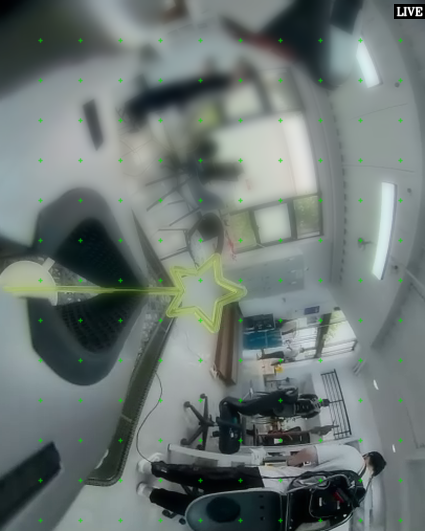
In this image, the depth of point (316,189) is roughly 9.1 feet.
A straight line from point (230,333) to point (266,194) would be 9.5 feet long.
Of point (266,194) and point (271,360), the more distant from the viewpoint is point (271,360).
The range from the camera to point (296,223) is 10.4 feet.
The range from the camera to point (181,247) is 7.2 feet.
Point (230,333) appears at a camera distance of 9.3 feet.
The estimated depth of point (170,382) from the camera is 4.0 feet.
